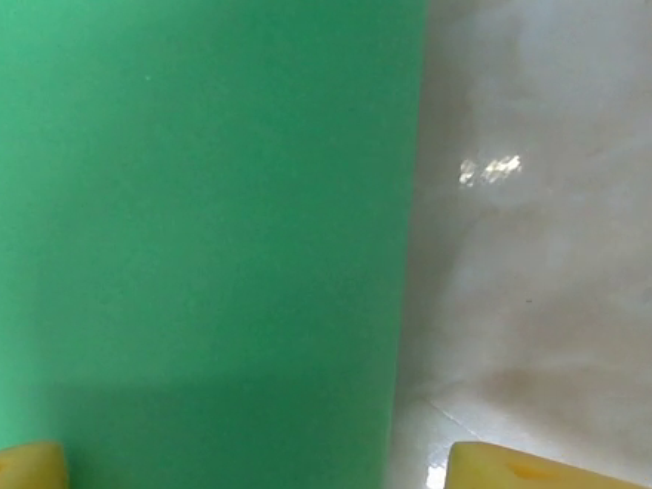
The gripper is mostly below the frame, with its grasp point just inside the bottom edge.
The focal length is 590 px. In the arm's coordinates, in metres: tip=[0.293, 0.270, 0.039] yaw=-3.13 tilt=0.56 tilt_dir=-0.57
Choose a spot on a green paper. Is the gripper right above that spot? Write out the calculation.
Green paper: pixel (145, 91)
Going straight down, the gripper lands at: (257, 469)
Offset right in the picture ≈ -0.013 m
Offset up in the picture ≈ 0.059 m
Picture right, in the arm's axes = (cos(yaw), sin(yaw)) = (cos(-3.13), sin(-3.13)) = (-1.000, -0.012)
Picture up, in the arm's axes = (-sin(yaw), cos(yaw)) = (0.012, -1.000)
Move = offset right * picture right + offset up * picture up = -0.013 * (-1.000, -0.012) + 0.059 * (0.012, -1.000) = (0.014, -0.059) m
New position = tip + move = (0.293, 0.270) + (0.014, -0.059) = (0.307, 0.211) m
Distance to move = sqrt(0.014^2 + (-0.059)^2) = 0.061 m
Lined up (within 0.02 m)? 0.061 >= 0.02, so no
